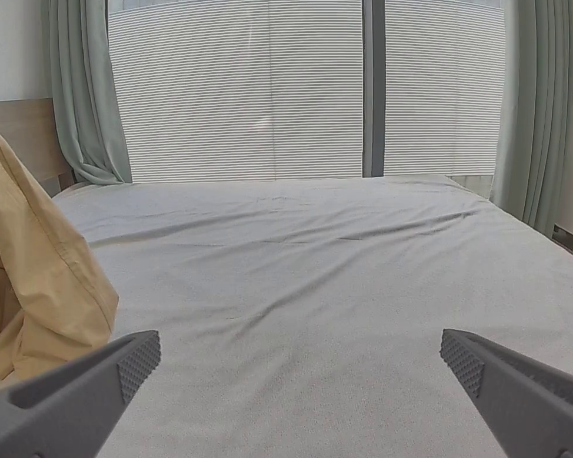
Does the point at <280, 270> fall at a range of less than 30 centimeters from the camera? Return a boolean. False
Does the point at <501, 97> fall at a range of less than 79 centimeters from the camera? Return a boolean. False
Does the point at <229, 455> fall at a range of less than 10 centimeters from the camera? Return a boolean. False
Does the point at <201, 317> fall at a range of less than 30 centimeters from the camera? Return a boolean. False
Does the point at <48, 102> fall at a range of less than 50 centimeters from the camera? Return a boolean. False
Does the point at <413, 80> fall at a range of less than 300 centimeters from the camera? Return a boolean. True
